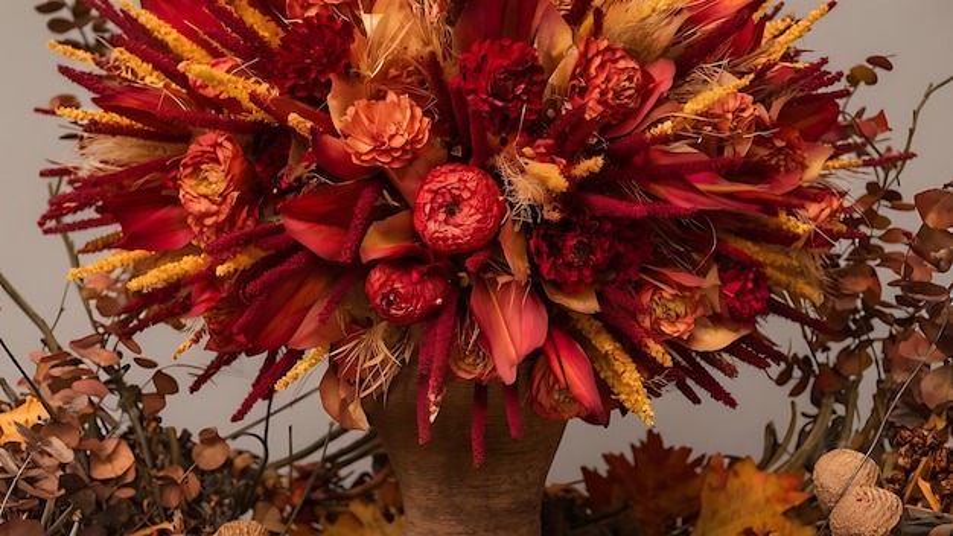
Query: How far is the orange leaf at (x=509, y=323) from me, looking through this camera? Measure in m. No need to be exact.
Result: 1.4 m
Query: How far is the orange dahlia bloom at (x=216, y=188) from me, looking through this camera? Measure in m. No need to be exact.
Result: 1.4 m
Query: How far is the dried seed pod at (x=842, y=474) from me, looking through this camera? Measure in m. No need to be exact.
Result: 1.5 m
